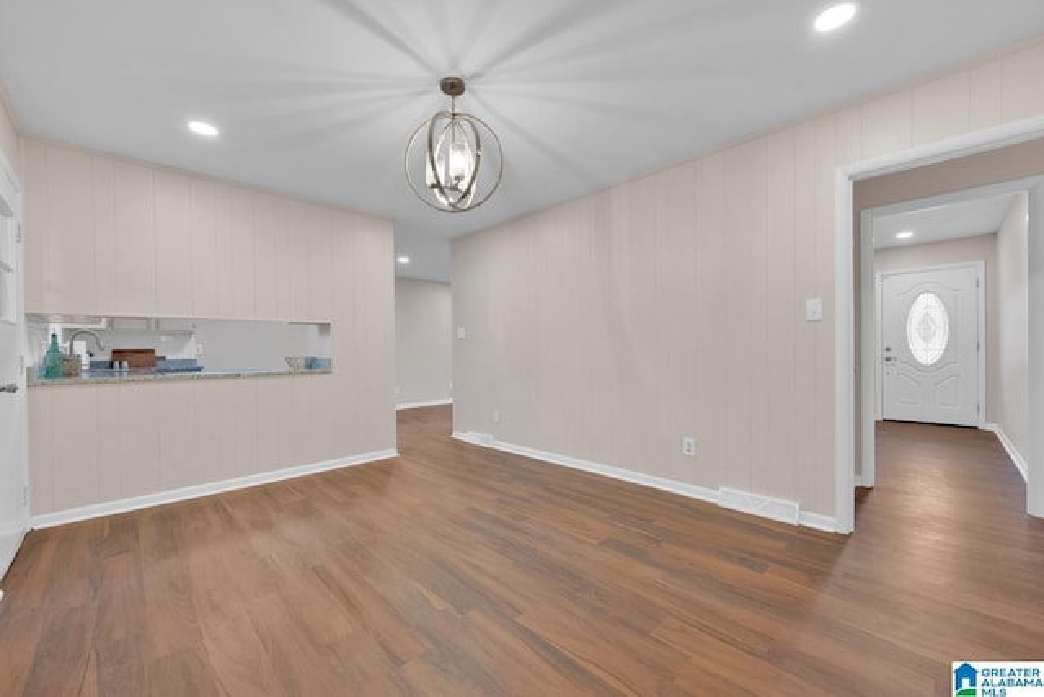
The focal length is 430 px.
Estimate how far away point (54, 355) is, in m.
2.883
